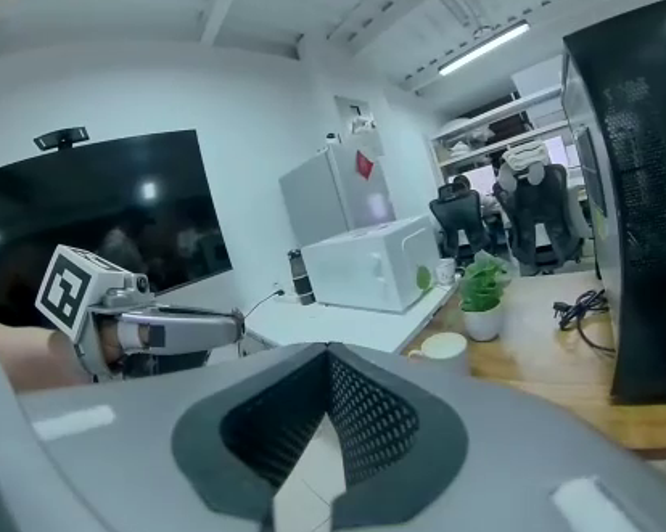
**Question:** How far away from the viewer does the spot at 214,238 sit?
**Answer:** 1.05 m

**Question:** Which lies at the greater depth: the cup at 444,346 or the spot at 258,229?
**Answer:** The spot at 258,229

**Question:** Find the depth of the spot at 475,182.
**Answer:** 2.58 m

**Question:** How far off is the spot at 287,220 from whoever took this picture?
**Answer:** 1.70 m

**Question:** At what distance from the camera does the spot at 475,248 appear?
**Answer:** 2.27 m

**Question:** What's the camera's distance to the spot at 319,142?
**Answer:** 1.91 m

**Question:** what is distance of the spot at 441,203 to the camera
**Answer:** 2.24 m

